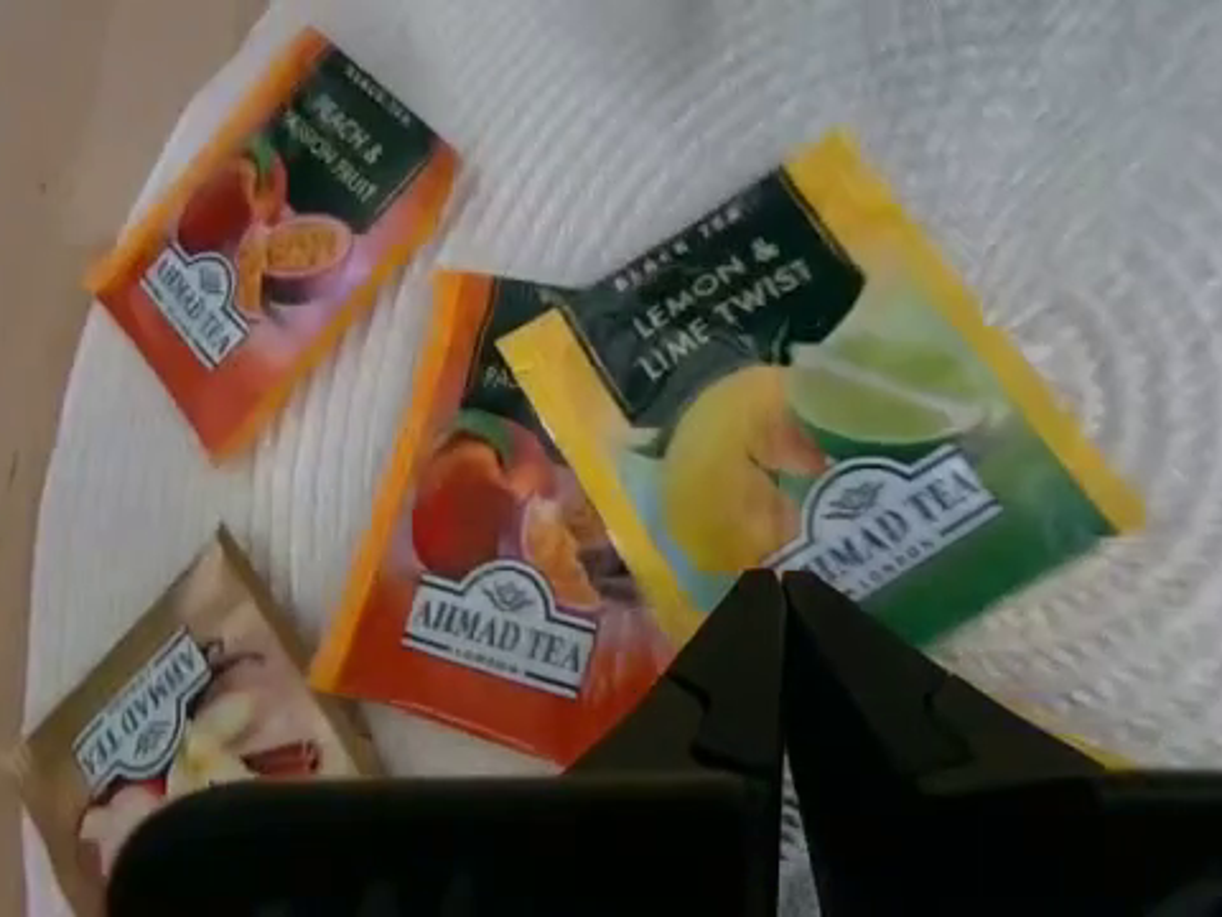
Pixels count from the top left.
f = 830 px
1. Which one's further back, the vanilla packet @ (192, 714) or the orange peach packet @ (235, 281)?
A. the vanilla packet
B. the orange peach packet
B.
2. Find the true width of the yellow lemon-lime packet @ (803, 421).
A. 6.3 centimetres
B. 9.4 centimetres
A.
3. Based on this photo, what's the distance between the vanilla packet @ (192, 714) and the orange peach packet @ (235, 281)?
A. 18.2 centimetres
B. 8.3 centimetres
B.
